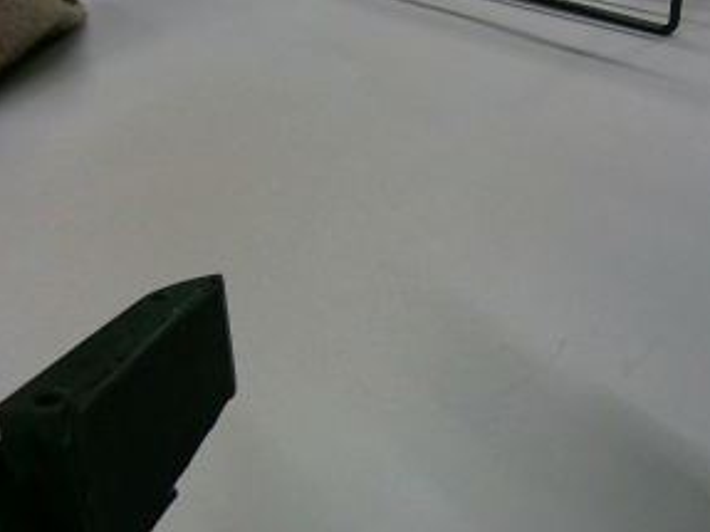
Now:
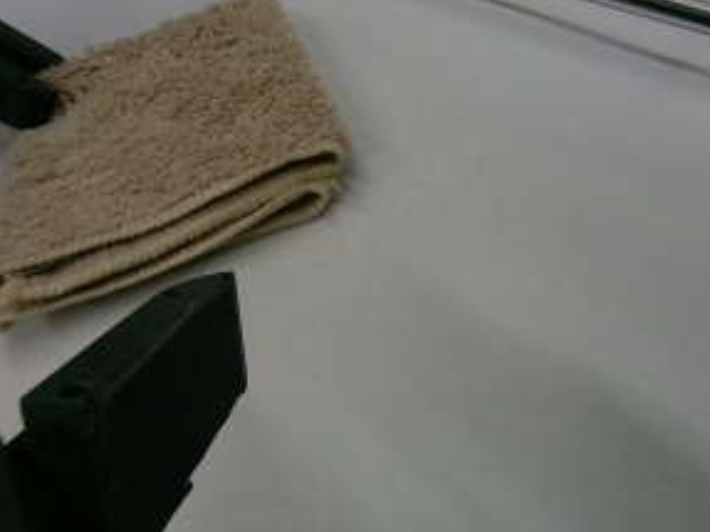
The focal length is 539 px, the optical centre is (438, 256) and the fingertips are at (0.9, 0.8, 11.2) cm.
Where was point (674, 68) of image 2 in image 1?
[575, 55]
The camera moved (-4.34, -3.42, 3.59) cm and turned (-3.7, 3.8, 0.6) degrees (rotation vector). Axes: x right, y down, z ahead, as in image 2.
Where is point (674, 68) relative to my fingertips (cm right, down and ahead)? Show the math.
Same point in image 1: (575, 55)
Lens distortion: small
Without the rotation = (575, 55) rotated by (3.7, -3.8, -0.6) degrees = (538, 16)
Disparity in x = 538 − 674 = -136 px
Pixels from centre = 538 − 438 = 100 px
Depth = (focal length × move right − pixels from centre × move ahead) / disparity = (539 × (-4.34) − 100 × 3.59) / (-136) = (-2339.26 − 359) / (-136) = -2698.26 / (-136) = 19.8 cm
Right of the camera = (x − centre x) × depth / focal length = (674 − 438) × 19.8 / 539 = 8.7 cm
Down from the camera = (y − centre y) × depth / focal length = (68 − 256) × 19.8 / 539 = -6.9 cm
Offset = (right, down, depth) − fingertips = (8.7, -6.9, 19.8) − (0.9, 0.8, 11.2) = (7.8, -7.7, 8.6) cm
Would the fingertips close on that exact spot? no
